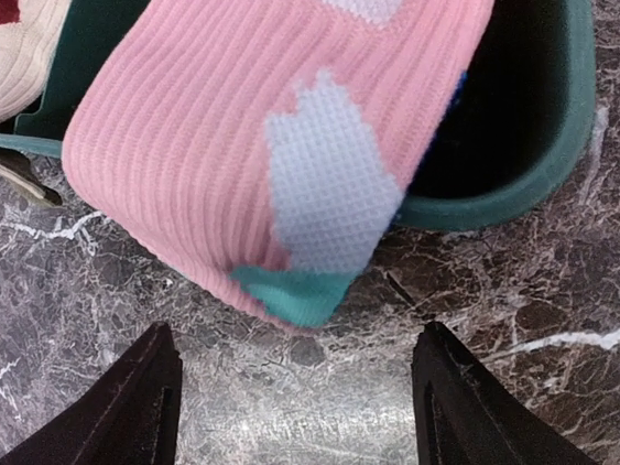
**how far left-right is the sock at pixel (252, 133) relative to the hand
A rough figure will do.**
Left by 1 centimetre

